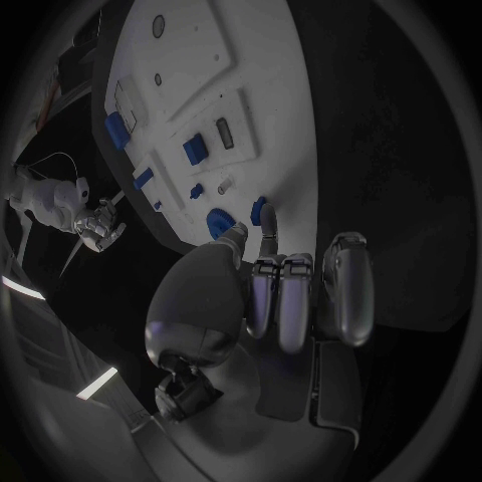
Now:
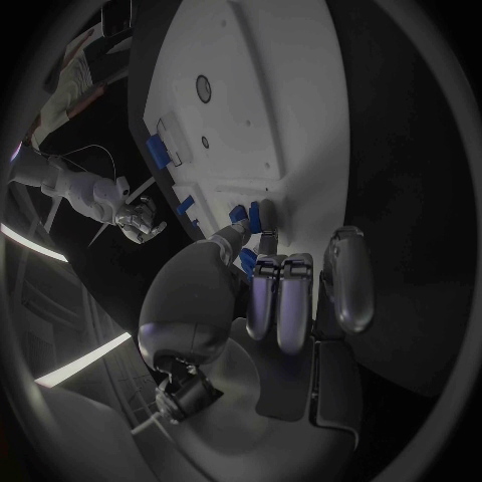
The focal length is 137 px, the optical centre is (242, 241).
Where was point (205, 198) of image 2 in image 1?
[164, 164]
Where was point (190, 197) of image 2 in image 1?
[148, 169]
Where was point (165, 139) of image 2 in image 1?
[121, 104]
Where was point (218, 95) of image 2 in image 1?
[171, 22]
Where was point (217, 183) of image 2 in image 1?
[172, 131]
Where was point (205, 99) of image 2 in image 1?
[158, 34]
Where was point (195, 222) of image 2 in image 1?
[157, 206]
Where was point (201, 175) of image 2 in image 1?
[157, 134]
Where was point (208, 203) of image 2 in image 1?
[167, 170]
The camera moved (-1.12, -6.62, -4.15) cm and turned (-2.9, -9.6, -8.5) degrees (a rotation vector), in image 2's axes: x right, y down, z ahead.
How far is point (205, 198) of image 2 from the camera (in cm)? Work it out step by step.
In image 1: (164, 164)
Lens distortion: too large to triangulate
Depth by eye ≈ 25.6 cm
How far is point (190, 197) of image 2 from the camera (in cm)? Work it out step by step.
In image 1: (148, 169)
Lens distortion: too large to triangulate
Depth by eye ≈ 26.4 cm
